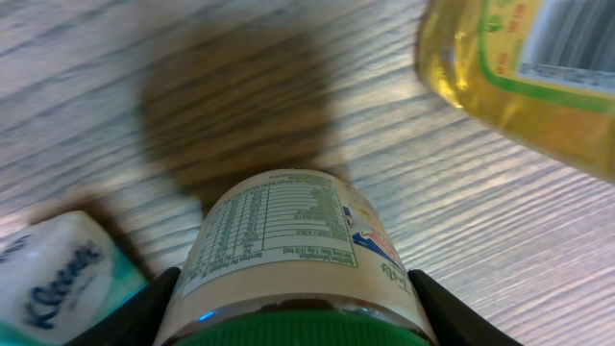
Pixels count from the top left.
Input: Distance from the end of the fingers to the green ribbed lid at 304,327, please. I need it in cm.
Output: The green ribbed lid at 304,327 is 4 centimeters away.
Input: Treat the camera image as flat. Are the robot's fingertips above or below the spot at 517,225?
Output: The robot's fingertips appear below the spot at 517,225 in the camera image.
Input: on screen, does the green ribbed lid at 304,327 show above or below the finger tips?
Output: The green ribbed lid at 304,327 appears below the finger tips in the picture.
